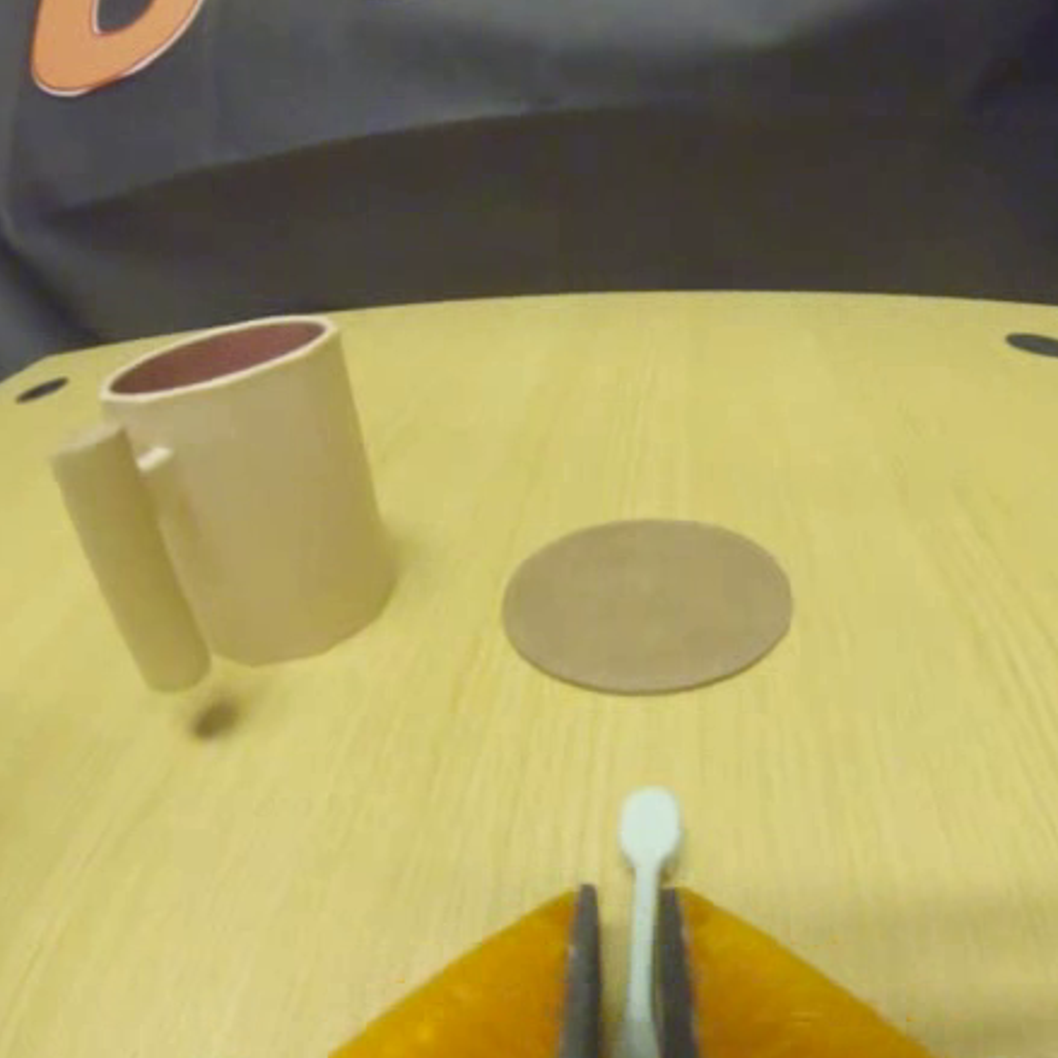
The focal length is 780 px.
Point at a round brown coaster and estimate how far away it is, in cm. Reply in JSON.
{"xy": [644, 603], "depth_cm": 24.3}
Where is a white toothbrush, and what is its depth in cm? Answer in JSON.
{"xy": [647, 856], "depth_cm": 15.6}
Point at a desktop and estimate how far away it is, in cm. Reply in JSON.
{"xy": [1025, 685], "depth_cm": 20.4}
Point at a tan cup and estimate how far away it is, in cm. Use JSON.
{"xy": [256, 492], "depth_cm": 18.8}
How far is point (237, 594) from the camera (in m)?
0.204
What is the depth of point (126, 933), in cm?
13.5
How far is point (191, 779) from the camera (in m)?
0.181
